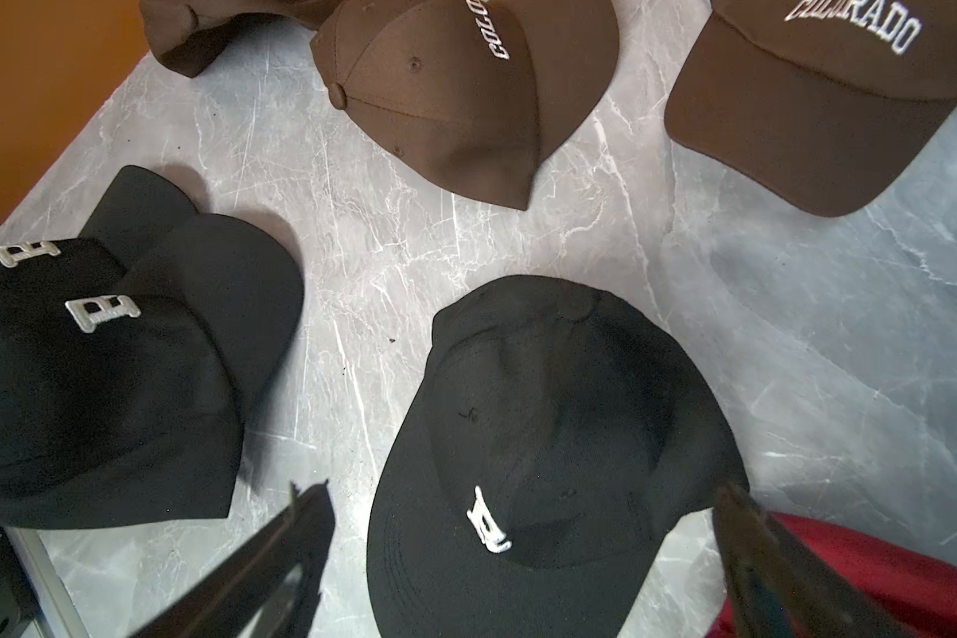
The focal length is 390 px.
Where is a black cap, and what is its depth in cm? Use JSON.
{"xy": [565, 440], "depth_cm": 16.3}
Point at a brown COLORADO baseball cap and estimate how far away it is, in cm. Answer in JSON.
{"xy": [845, 46], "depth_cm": 23.1}
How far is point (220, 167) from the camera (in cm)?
38.9
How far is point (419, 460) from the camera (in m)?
0.261
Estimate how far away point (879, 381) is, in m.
0.228
